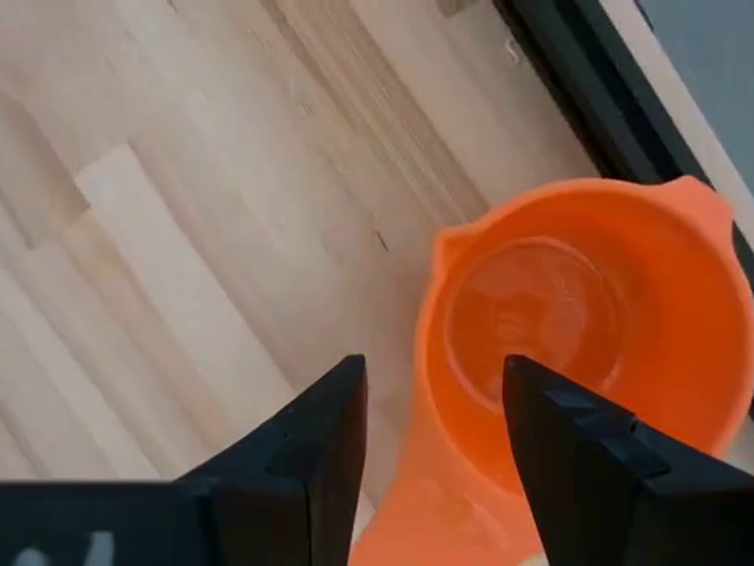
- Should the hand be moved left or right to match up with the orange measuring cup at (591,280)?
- Right.
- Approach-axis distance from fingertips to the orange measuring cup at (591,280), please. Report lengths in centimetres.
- Around 6.8 cm.
